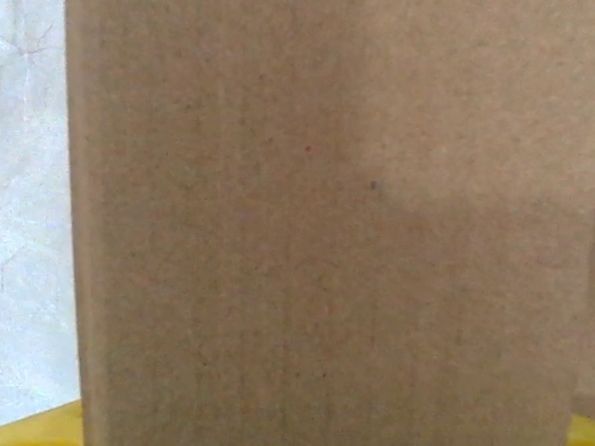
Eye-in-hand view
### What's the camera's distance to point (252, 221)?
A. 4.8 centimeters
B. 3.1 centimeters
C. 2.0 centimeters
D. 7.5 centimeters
A. 4.8 centimeters

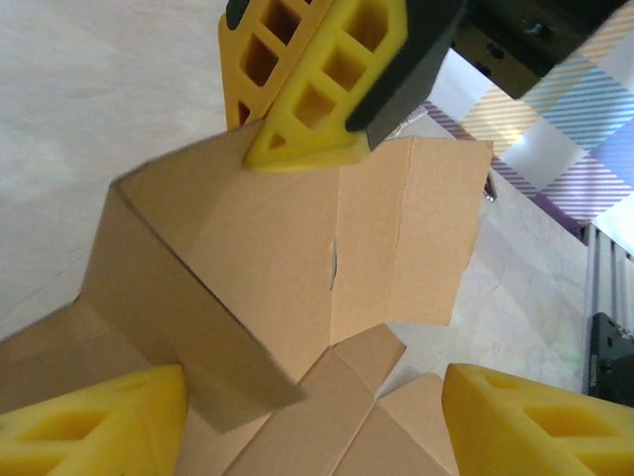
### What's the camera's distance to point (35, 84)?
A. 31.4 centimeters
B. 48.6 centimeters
A. 31.4 centimeters

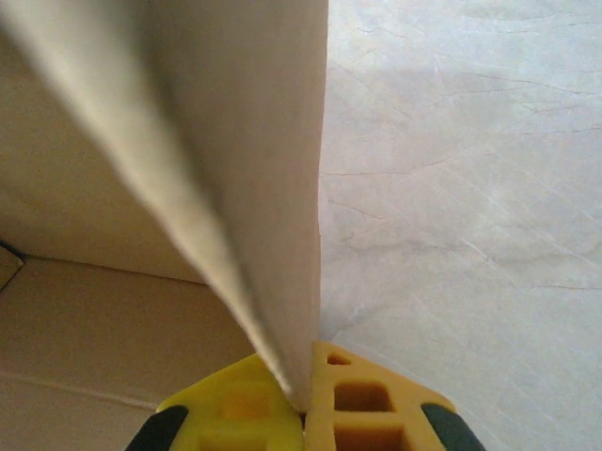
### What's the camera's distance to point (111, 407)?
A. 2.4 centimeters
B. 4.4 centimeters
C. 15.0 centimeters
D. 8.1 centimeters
C. 15.0 centimeters

